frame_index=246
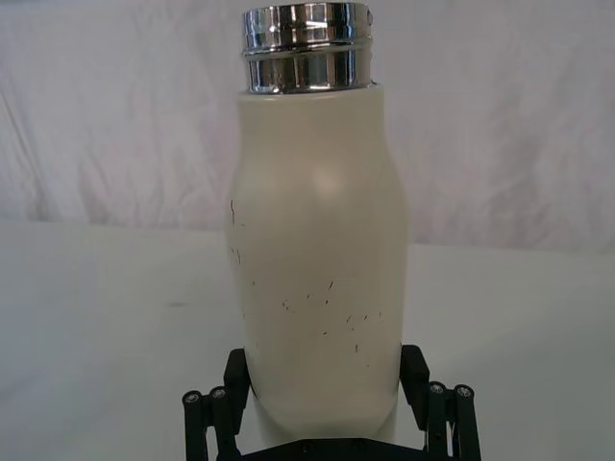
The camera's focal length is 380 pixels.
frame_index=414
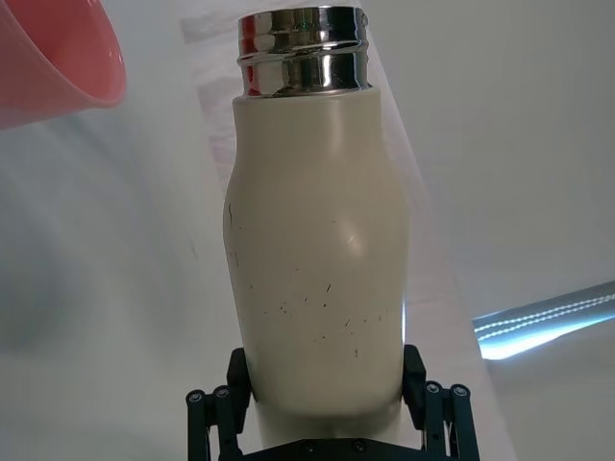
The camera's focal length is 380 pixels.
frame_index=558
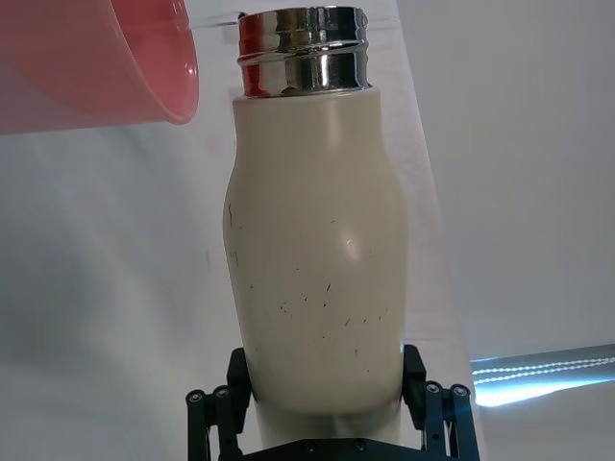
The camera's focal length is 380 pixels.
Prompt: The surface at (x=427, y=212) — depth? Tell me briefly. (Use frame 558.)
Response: Roughly 591 mm from the viewpoint.

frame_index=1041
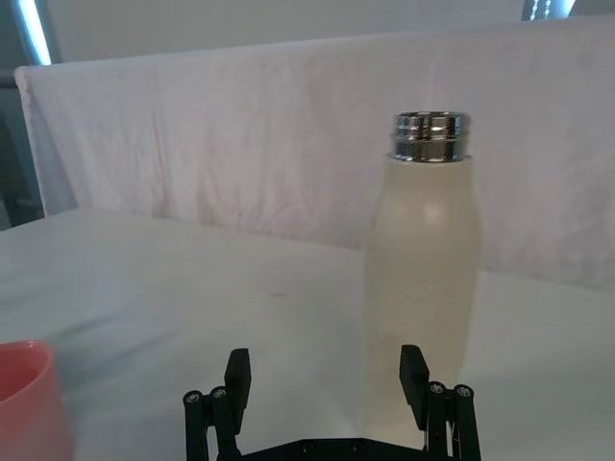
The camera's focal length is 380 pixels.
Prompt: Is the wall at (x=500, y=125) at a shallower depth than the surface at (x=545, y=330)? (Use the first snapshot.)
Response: No

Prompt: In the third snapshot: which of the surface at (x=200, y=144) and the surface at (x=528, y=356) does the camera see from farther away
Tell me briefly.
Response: The surface at (x=528, y=356).

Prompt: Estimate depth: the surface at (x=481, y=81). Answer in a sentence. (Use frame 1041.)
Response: It's about 483 mm away.

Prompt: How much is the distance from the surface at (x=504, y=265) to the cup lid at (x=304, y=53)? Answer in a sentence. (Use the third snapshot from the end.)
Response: I get 772 mm.

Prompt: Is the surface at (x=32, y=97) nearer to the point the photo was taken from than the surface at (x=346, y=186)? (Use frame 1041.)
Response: No

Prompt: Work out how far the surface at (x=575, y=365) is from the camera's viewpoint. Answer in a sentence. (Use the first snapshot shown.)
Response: It's about 275 mm away.

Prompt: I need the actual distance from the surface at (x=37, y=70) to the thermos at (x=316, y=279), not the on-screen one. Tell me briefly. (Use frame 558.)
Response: Somewhere around 92 mm.

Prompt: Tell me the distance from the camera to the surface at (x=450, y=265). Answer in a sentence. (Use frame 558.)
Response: The depth is 576 mm.

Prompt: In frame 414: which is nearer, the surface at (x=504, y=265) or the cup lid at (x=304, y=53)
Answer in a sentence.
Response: It looks like the cup lid at (x=304, y=53) is nearer.

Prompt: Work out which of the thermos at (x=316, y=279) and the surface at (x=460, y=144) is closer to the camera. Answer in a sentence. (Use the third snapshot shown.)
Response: That would be the thermos at (x=316, y=279).

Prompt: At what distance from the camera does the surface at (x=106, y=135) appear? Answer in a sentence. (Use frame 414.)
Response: That's 297 mm.

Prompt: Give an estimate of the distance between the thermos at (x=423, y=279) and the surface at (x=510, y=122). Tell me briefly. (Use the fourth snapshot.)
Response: approx 391 mm

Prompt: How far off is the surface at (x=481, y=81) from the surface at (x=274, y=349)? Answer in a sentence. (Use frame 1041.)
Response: It comes to 418 mm.

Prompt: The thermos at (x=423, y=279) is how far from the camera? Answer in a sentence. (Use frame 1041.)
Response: It's 196 mm away.

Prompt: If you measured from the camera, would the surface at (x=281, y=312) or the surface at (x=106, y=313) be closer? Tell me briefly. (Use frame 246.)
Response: the surface at (x=281, y=312)

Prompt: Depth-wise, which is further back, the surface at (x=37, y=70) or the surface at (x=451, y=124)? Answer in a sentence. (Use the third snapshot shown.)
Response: The surface at (x=451, y=124) lies farther out.

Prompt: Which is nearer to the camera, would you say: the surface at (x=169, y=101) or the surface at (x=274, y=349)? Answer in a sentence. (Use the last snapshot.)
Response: The surface at (x=274, y=349) is closer to the camera.

